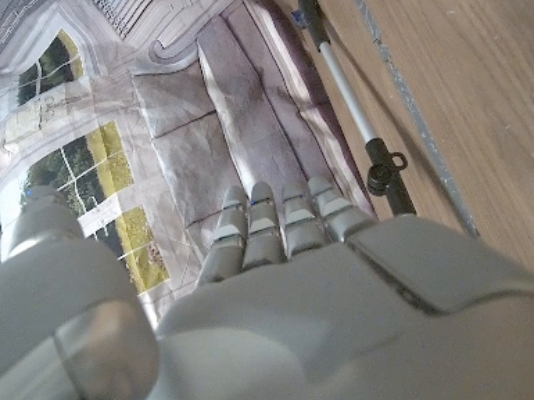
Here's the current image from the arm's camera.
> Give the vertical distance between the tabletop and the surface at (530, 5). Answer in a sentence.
Measured up from the tabletop, the surface at (530, 5) is at 0.0 cm.
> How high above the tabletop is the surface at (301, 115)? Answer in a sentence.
Measured up from the tabletop, the surface at (301, 115) is at 5.7 cm.
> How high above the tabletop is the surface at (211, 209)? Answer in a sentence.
Relative to the tabletop, the height of the surface at (211, 209) is 29.0 cm.
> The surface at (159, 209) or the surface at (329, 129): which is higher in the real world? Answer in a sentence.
Of the surface at (159, 209) and the surface at (329, 129), the surface at (159, 209) is higher.
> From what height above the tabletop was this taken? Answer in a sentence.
The lens's height over the tabletop is 15.1 cm.
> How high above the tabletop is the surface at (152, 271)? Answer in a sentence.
Measured up from the tabletop, the surface at (152, 271) is at 42.0 cm.
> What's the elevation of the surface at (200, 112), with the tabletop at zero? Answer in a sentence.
The surface at (200, 112) is 24.9 cm above the tabletop.
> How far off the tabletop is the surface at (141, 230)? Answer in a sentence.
Measured up from the tabletop, the surface at (141, 230) is at 41.8 cm.
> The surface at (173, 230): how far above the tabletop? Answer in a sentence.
Measured up from the tabletop, the surface at (173, 230) is at 36.6 cm.
